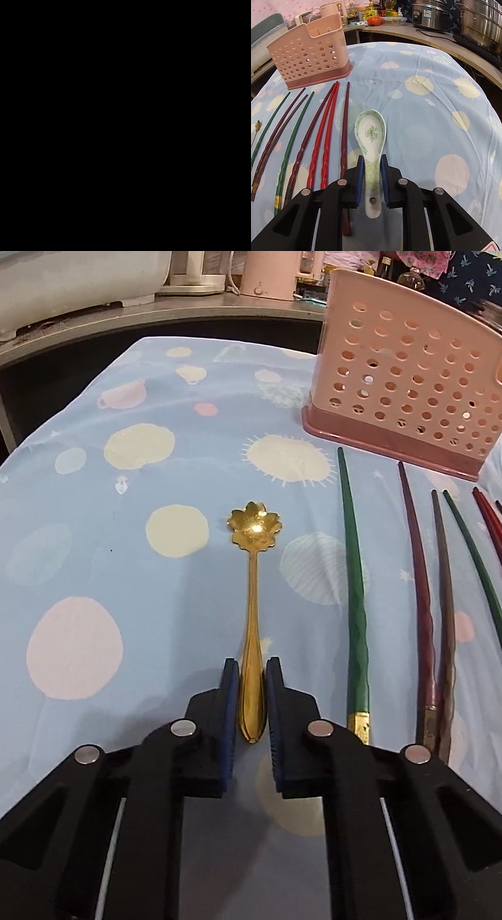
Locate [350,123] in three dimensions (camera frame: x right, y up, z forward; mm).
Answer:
(-35, 3, 162)

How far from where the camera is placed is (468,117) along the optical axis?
144mm

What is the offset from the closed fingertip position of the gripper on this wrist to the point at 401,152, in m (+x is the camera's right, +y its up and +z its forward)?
(0.030, 0.011, 0.003)

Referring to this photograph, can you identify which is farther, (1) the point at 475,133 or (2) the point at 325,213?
(1) the point at 475,133

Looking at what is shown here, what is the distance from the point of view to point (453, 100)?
166mm

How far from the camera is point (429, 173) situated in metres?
0.113

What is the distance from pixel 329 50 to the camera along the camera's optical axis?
18.7cm

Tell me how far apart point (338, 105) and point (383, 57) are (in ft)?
0.590

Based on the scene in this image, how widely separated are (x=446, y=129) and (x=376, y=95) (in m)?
0.117

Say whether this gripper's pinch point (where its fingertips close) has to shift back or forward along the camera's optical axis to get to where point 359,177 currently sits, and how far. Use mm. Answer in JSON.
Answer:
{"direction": "back", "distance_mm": 42}

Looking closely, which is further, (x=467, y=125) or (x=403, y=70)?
(x=403, y=70)

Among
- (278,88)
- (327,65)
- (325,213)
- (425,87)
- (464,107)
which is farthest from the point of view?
(278,88)

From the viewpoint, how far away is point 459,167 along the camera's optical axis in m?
0.110

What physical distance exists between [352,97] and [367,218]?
17.3cm

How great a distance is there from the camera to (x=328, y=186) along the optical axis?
68 millimetres

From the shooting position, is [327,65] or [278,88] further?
[278,88]

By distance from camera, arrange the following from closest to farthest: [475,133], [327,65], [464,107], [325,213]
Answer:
1. [325,213]
2. [475,133]
3. [464,107]
4. [327,65]

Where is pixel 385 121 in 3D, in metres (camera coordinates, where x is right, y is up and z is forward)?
(0.012, 0.005, 0.157)

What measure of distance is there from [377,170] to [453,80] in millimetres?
222

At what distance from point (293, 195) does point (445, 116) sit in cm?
22.9

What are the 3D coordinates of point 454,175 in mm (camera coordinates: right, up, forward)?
(89, -55, 106)

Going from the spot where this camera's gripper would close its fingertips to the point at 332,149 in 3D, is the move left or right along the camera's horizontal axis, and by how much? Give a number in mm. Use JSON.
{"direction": "left", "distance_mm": 53}

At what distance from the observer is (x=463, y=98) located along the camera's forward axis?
6.57 inches

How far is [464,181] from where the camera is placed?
9.8 cm

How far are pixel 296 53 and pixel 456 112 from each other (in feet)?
1.038

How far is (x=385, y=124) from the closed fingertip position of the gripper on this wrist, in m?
0.048

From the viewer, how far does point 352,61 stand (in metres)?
0.279
